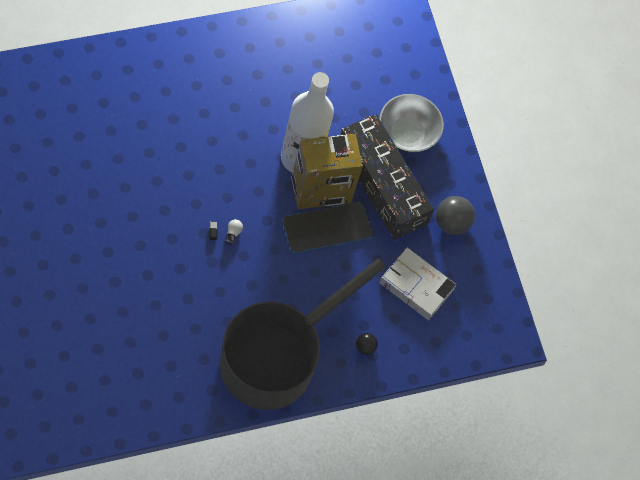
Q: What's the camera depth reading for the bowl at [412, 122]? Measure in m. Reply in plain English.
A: Measured from the camera, the bowl at [412, 122] is 3.74 meters away.
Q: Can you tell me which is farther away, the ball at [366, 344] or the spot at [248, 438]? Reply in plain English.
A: Comparing the spot at [248, 438] and the ball at [366, 344], the more distant object is the spot at [248, 438].
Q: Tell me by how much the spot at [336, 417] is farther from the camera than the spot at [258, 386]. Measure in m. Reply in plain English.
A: The spot at [336, 417] is farther from the camera than the spot at [258, 386] by 0.93 meters.
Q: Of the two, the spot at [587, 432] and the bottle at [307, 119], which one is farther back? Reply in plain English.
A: Comparing the spot at [587, 432] with the bottle at [307, 119], the object at greater depth is the spot at [587, 432].
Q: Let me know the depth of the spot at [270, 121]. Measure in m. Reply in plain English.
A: The range from the camera to the spot at [270, 121] is 3.71 meters.
